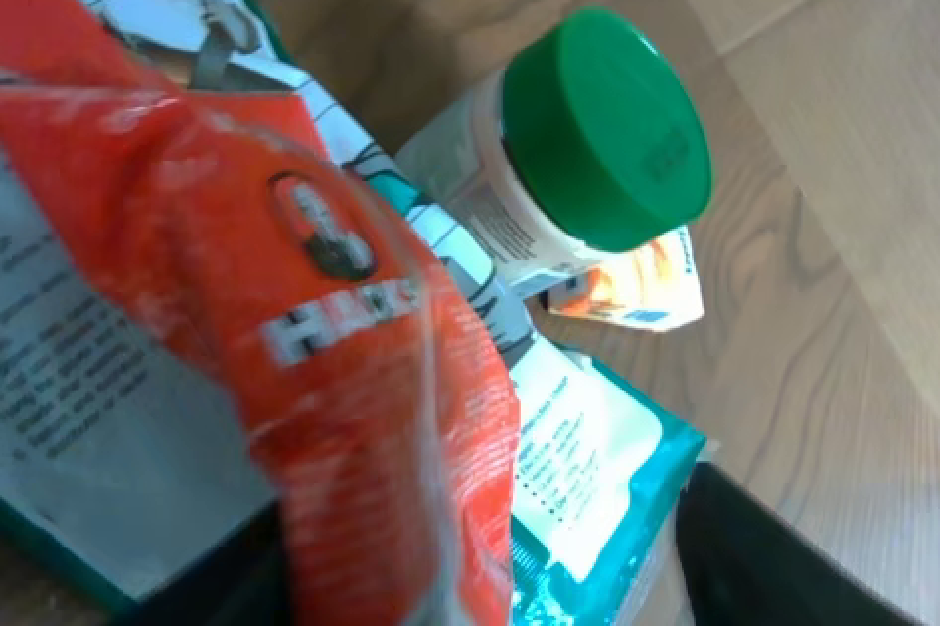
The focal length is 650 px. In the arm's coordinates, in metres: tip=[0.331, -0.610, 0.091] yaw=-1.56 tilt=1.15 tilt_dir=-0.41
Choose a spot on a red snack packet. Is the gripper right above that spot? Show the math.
Red snack packet: at (328, 311)
Where the gripper would land: (250, 549)
Offset right in the picture ≈ -0.035 m, after correcting for the viewing angle (in raw pixels, the point is right of the landing spot)
Offset up in the picture ≈ 0.015 m
Picture right, in the arm's axes = (cos(yaw), sin(yaw)) = (cos(-1.56), sin(-1.56)) = (0.011, -1.000)
Picture up, in the arm's axes = (-sin(yaw), cos(yaw)) = (1.000, 0.011)
Move = offset right × picture right + offset up × picture up = -0.035 × (0.011, -1.000) + 0.015 × (1.000, 0.011) = (0.015, 0.035) m
Goal = tip + move = (0.331, -0.610) + (0.015, 0.035) = (0.346, -0.575) m
Length of the move = √(0.015² + 0.035²) = 0.038 m
Lined up (within 0.02 m)? 0.038 ≥ 0.02, so no
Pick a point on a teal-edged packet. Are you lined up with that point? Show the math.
Teal-edged packet: at (605, 468)
Where the gripper would land: (250, 549)
Offset right in the picture ≈ 0.089 m
Offset up in the picture ≈ 0.028 m
Picture right, in the arm's axes = (cos(yaw), sin(yaw)) = (cos(-1.56), sin(-1.56)) = (0.011, -1.000)
Picture up, in the arm's axes = (-sin(yaw), cos(yaw)) = (1.000, 0.011)
Move = offset right × picture right + offset up × picture up = 0.089 × (0.011, -1.000) + 0.028 × (1.000, 0.011) = (0.029, -0.089) m
Goal = tip + move = (0.331, -0.610) + (0.029, -0.089) = (0.360, -0.699) m
Length of the move = √(0.029² + (-0.089)²) = 0.094 m
Lined up (within 0.02 m)? 0.094 ≥ 0.02, so no
